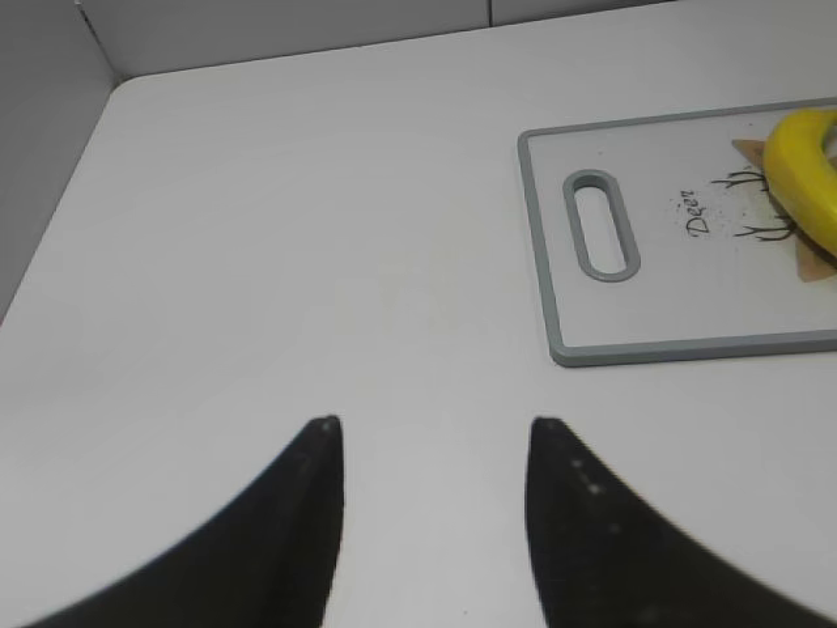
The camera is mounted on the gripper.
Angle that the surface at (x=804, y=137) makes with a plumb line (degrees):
83
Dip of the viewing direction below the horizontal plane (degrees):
52
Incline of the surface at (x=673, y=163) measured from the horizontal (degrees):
0
